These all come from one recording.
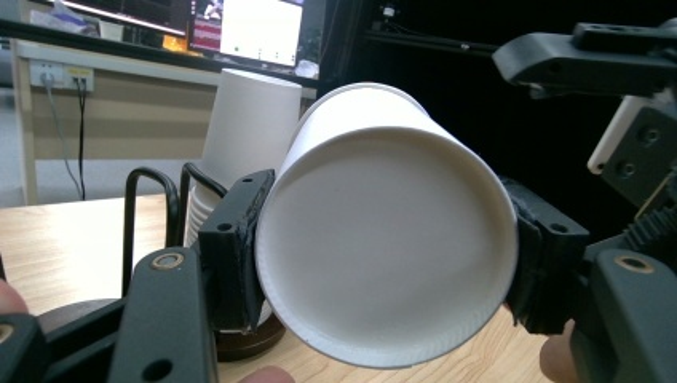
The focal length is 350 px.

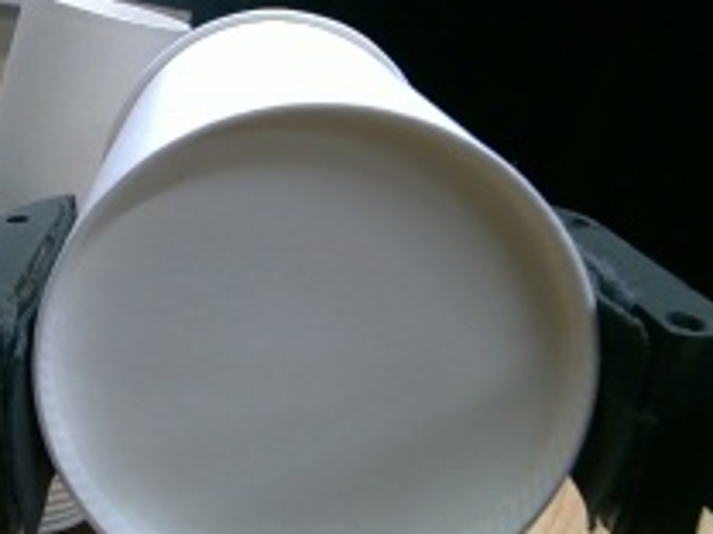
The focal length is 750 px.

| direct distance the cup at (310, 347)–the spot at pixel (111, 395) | 2.3 cm |
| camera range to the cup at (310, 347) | 8.2 cm |
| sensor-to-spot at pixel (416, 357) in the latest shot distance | 8.4 cm |
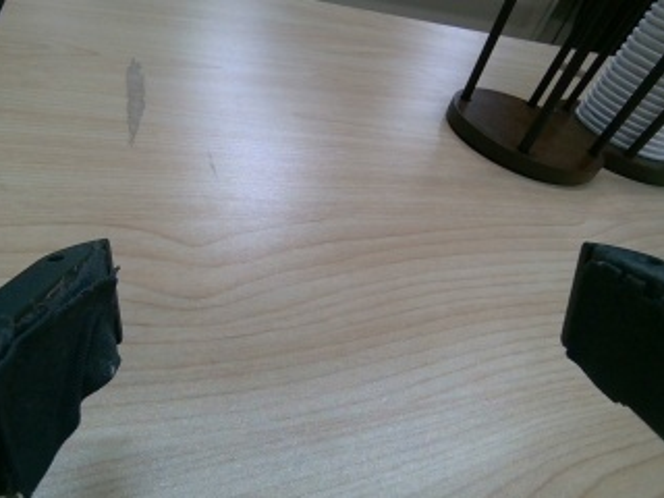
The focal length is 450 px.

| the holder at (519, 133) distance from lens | 30.7 cm |
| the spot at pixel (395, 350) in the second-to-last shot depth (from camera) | 8.4 cm |
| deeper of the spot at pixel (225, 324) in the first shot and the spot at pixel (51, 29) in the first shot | The spot at pixel (51, 29) in the first shot |
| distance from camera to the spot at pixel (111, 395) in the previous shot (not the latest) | 7.9 cm |
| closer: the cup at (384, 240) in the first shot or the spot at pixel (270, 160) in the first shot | The cup at (384, 240) in the first shot |
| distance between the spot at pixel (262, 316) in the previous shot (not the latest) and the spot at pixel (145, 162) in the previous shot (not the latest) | 2.1 cm |
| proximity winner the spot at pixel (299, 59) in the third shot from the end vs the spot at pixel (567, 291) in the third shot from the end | The spot at pixel (567, 291) in the third shot from the end |
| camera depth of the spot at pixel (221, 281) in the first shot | 7.6 cm |
